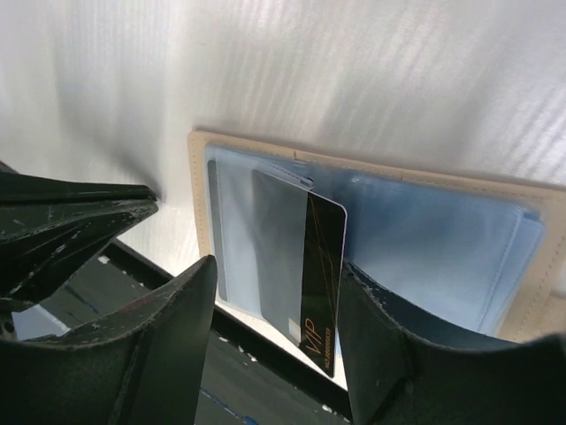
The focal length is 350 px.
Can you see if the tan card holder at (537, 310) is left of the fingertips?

no

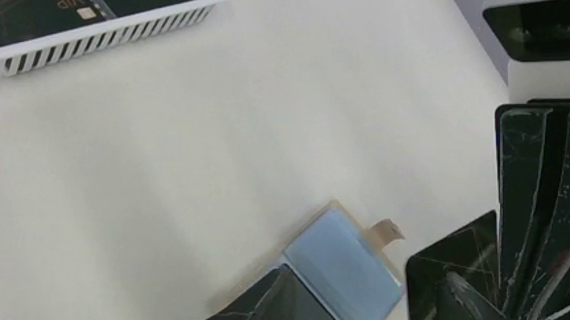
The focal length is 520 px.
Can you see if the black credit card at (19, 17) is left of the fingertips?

yes

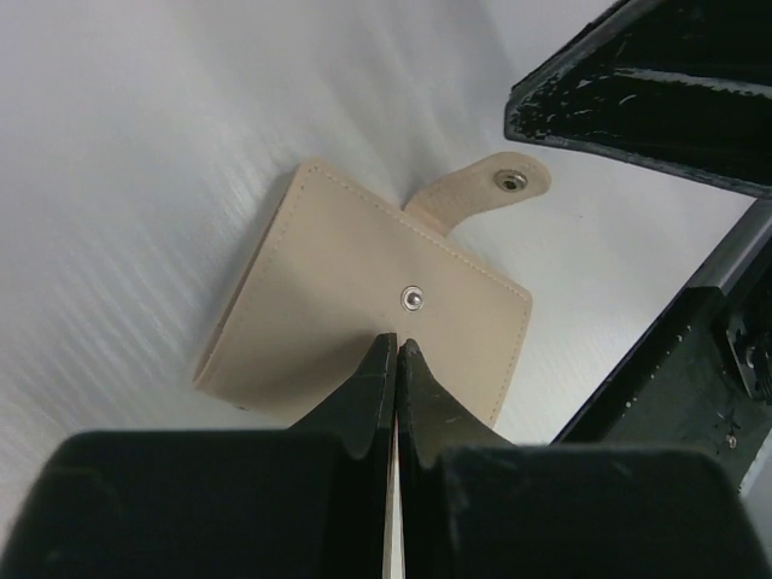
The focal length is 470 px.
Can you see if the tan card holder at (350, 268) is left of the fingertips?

yes

